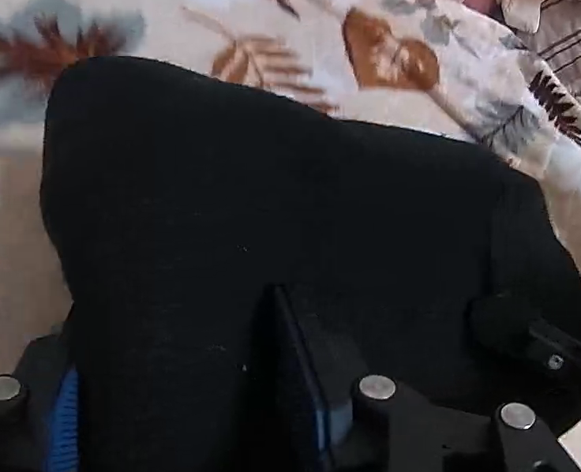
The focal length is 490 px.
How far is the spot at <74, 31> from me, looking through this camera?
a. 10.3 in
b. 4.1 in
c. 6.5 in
a
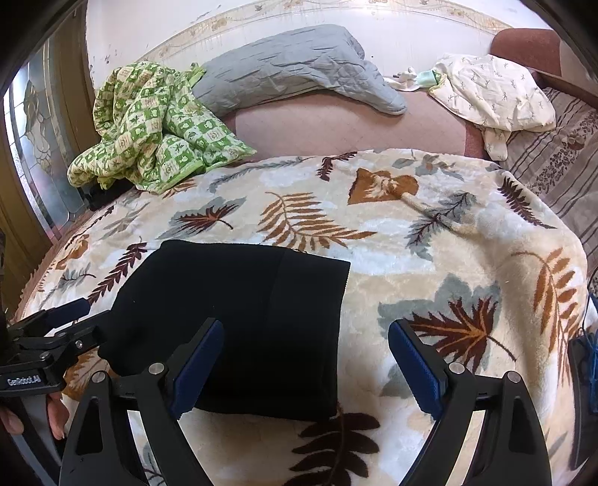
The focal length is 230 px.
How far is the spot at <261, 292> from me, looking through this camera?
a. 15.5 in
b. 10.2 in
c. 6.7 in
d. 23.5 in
c
